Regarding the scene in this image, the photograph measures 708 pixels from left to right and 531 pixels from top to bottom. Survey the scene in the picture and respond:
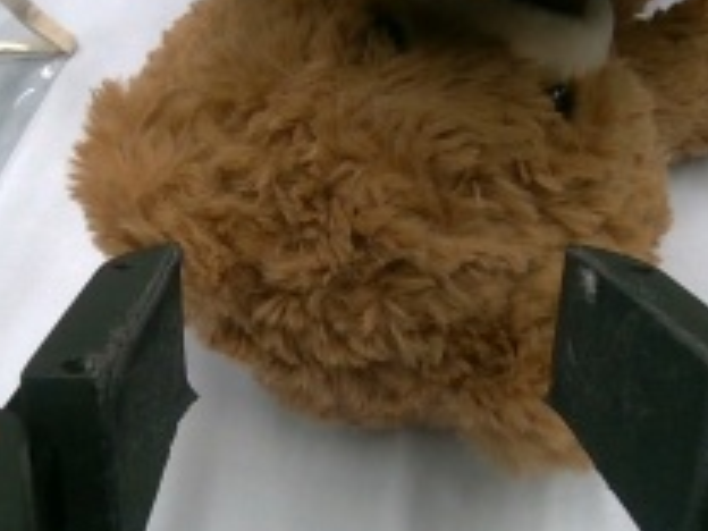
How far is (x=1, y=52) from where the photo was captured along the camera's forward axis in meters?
0.350

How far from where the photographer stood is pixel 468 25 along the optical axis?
155 millimetres

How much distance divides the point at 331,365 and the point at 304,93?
5.9 centimetres

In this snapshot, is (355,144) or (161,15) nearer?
(355,144)

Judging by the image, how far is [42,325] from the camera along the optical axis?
0.255 meters

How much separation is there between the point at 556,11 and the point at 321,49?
0.163ft

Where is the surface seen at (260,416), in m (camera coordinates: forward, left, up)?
(0.226, 0.029, -0.046)

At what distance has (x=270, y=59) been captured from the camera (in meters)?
0.154

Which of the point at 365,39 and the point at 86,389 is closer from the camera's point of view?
the point at 86,389

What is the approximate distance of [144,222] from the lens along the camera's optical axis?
14.9 cm

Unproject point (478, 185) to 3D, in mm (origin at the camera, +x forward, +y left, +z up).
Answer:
(152, -25, 16)

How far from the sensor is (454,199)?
0.151 meters

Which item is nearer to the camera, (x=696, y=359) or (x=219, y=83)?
(x=696, y=359)

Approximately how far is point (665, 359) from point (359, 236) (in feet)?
0.267

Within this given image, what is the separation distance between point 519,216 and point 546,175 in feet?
0.034

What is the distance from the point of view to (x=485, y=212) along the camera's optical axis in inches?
5.98

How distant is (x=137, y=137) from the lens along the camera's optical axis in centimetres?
15.0

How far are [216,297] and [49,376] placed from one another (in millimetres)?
96

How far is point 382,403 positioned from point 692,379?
10.5 cm

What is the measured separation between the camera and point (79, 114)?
1.047ft

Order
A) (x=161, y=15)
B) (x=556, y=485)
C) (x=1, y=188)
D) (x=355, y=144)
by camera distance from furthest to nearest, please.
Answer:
(x=161, y=15) → (x=1, y=188) → (x=556, y=485) → (x=355, y=144)

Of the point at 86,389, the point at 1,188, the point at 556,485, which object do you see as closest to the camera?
the point at 86,389

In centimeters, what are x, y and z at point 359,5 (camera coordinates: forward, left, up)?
(15.4, -0.1, 5.4)
